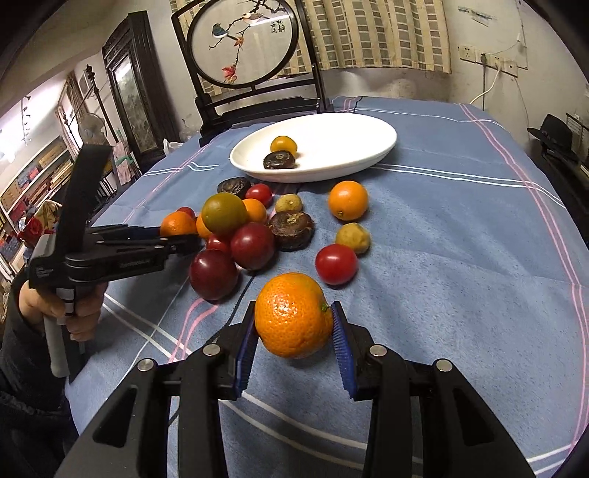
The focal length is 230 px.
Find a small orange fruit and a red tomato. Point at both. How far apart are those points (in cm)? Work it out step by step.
Small orange fruit: at (293, 319), depth ≈ 9.3 cm
Red tomato: at (336, 261), depth ≈ 15.4 cm
Difference in the image plane ≈ 3.6 cm
Depth difference = 15.4 - 9.3 = 6.1 cm
Total distance = √(difference in the image plane² + depth difference²) = √(3.6² + 6.1²) = 7.1 cm
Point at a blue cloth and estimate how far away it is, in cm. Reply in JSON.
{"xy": [473, 271], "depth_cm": 14.1}
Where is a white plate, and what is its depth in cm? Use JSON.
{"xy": [336, 145], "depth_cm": 33.9}
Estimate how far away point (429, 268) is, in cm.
15.6
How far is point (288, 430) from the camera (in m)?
0.103
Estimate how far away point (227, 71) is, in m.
0.432
